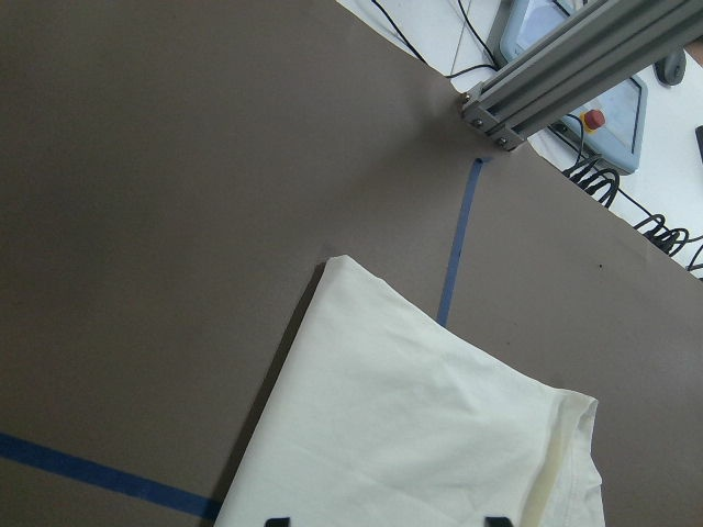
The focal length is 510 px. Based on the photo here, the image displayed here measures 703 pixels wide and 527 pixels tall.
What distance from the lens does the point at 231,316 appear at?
32.0 centimetres

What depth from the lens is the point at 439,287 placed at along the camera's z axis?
41.7 centimetres

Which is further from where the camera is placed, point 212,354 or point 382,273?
point 382,273

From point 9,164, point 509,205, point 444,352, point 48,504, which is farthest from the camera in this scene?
point 509,205

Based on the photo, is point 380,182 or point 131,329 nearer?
point 131,329

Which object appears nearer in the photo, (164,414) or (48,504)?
(48,504)

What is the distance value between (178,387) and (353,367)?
0.384ft

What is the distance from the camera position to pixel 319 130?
0.396 meters

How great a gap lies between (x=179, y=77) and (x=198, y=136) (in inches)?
1.74

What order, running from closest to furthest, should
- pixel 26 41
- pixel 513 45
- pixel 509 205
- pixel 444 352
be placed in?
pixel 26 41 → pixel 444 352 → pixel 509 205 → pixel 513 45

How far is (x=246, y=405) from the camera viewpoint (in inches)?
12.21

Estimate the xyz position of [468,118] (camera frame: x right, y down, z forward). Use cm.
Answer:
(11.0, -14.0, 48.2)

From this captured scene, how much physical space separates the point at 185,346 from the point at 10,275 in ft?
0.319

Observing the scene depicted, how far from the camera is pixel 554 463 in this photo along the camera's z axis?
0.427 metres

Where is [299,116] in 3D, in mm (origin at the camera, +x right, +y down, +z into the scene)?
(-40, -114, 390)

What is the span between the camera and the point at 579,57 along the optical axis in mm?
396

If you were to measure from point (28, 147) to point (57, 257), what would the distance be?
0.216 ft

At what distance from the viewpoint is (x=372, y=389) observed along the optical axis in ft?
1.172

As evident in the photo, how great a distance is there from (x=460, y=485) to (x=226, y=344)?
0.201 m

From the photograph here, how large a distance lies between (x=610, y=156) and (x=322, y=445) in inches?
25.63

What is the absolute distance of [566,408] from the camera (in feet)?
1.488

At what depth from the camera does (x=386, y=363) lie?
36.9 cm

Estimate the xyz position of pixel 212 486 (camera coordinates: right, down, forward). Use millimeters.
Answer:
(-79, 124, 288)
